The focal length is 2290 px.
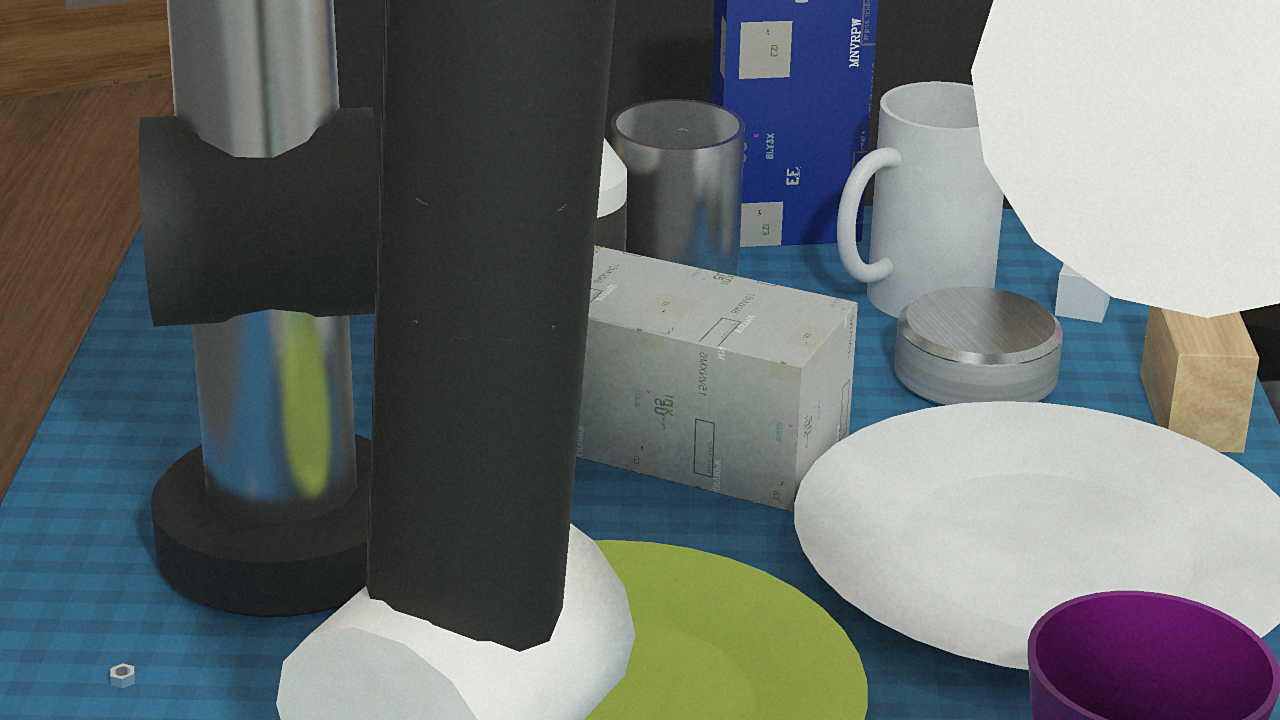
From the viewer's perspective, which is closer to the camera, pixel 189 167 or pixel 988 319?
pixel 189 167

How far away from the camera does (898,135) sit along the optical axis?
1.22m

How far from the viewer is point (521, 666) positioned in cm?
70.9

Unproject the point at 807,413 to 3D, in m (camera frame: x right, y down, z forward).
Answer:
(0.078, 0.025, 1.067)

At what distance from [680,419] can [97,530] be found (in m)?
0.28

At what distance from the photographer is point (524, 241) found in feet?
2.08

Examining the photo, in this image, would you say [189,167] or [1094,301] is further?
[1094,301]

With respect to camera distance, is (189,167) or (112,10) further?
(112,10)

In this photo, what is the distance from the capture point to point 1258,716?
2.642ft

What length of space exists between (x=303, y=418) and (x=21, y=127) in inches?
97.15

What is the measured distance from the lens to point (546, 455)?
67.9 cm

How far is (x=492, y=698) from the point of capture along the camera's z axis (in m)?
0.69

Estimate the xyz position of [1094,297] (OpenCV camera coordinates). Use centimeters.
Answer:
(24.9, -3.4, 125.5)

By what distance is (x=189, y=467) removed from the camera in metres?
1.04

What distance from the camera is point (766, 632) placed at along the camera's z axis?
0.98 meters

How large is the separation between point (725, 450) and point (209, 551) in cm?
24.9

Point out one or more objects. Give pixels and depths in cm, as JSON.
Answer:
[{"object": "plate", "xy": [1032, 522], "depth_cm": 107.0}, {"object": "nut", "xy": [122, 676], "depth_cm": 94.9}]

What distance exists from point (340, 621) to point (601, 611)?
88mm
